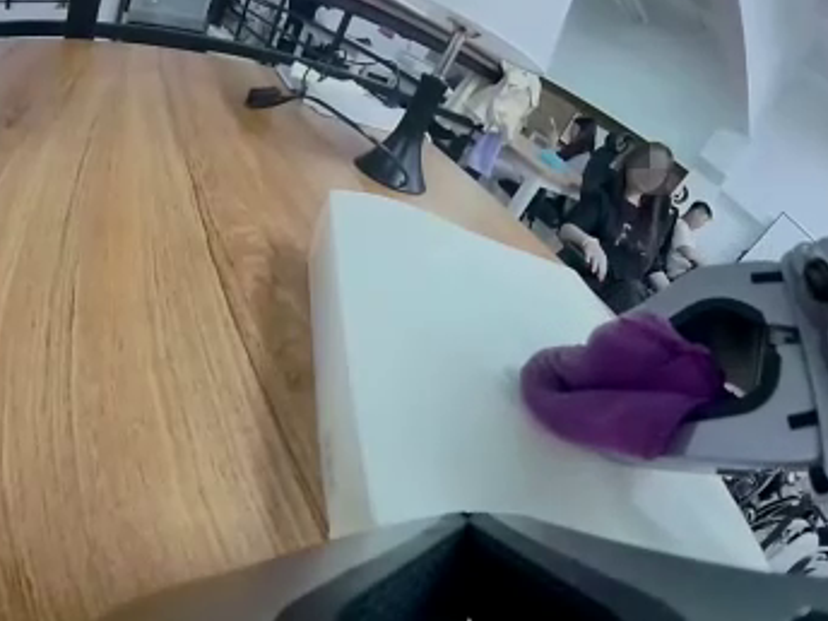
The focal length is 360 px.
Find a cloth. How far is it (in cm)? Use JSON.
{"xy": [622, 393], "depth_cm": 14.7}
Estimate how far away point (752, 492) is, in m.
1.57
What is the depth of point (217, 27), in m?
2.91
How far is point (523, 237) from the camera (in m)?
0.54
